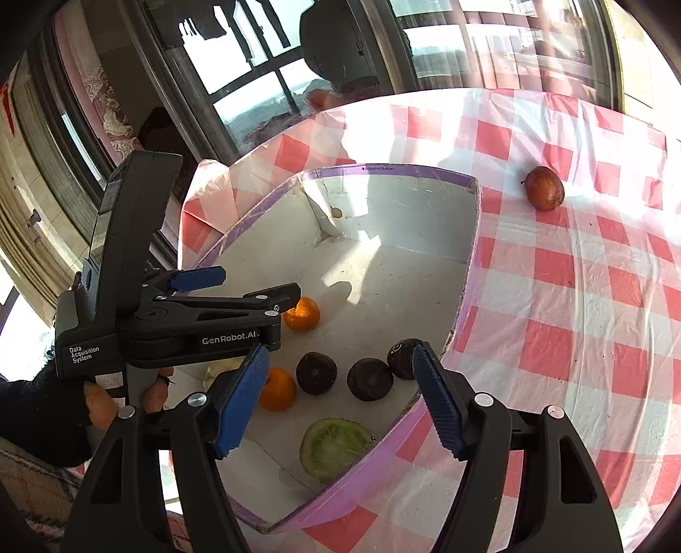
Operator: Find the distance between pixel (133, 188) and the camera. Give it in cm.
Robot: roughly 8.6 centimetres
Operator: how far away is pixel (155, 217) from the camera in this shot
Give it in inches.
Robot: roughly 3.9 inches
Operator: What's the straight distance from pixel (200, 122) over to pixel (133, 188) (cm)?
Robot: roughly 64.4 centimetres
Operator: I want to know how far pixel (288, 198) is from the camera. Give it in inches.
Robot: roughly 13.3 inches
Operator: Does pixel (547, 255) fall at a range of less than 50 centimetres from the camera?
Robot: yes
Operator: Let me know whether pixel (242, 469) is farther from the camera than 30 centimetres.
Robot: no
